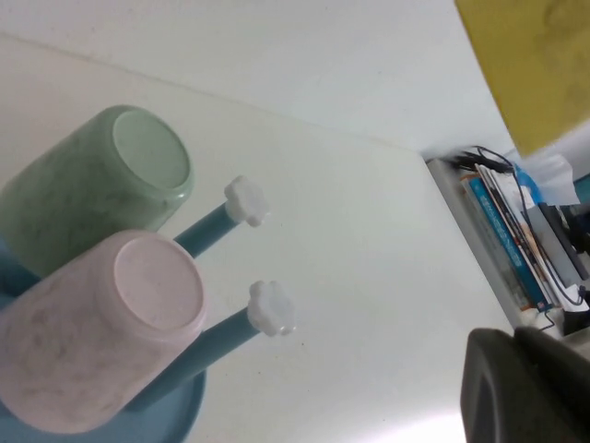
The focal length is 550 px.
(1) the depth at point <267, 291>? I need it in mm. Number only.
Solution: 316
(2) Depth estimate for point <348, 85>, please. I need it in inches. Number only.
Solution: 28.0
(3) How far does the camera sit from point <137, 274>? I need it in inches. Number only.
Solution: 9.7
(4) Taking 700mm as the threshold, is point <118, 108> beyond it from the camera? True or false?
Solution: False
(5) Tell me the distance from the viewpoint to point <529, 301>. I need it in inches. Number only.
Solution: 33.7
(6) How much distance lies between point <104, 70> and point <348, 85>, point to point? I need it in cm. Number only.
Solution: 30.4
